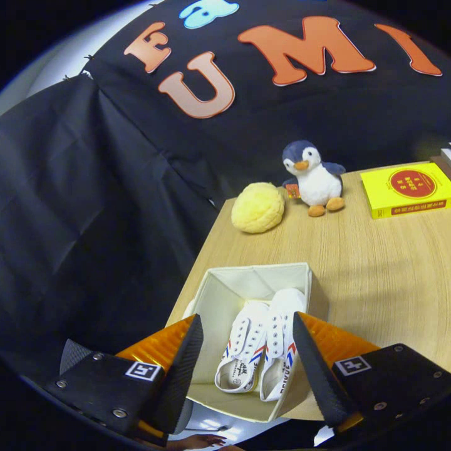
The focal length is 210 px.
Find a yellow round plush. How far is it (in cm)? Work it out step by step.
Position in the image: (257, 210)
Endpoints: (232, 207), (284, 207)
Apparent span = 284 - 232 = 52 px
Actual span ≈ 14.8 cm
Distance from the camera = focal length * actual span / apparent span = 210 * 14.8 / 52 = 59.8 cm
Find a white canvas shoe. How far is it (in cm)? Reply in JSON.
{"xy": [240, 356], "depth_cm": 28.5}
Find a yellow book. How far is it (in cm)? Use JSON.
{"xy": [410, 188], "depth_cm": 37.9}
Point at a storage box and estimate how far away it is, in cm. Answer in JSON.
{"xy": [238, 285], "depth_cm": 37.2}
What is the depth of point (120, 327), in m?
0.777
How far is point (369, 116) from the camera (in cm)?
47.3
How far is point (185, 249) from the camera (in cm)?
105.8
